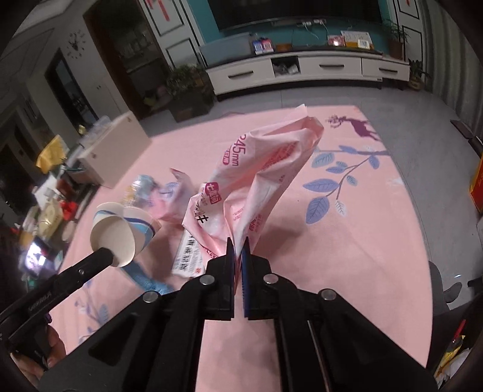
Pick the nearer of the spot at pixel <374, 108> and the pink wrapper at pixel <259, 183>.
The pink wrapper at pixel <259, 183> is closer to the camera.
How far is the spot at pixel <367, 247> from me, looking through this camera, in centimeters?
I'd estimate 16.7 cm.
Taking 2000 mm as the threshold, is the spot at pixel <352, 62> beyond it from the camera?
nope
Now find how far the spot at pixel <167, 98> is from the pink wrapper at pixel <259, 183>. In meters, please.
About 3.136 m, straight-line.
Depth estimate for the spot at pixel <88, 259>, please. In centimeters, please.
Looks like 12.0 cm.
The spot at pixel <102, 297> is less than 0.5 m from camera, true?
yep
